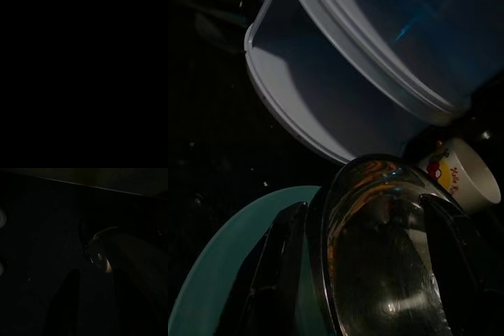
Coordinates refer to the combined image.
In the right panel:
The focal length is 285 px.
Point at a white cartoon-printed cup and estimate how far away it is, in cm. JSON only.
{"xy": [466, 176], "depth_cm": 32.5}
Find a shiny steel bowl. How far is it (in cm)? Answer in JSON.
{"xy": [389, 245], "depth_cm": 17.3}
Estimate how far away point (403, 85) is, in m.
0.20
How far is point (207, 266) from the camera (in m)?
0.15
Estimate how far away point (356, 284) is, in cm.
15.4
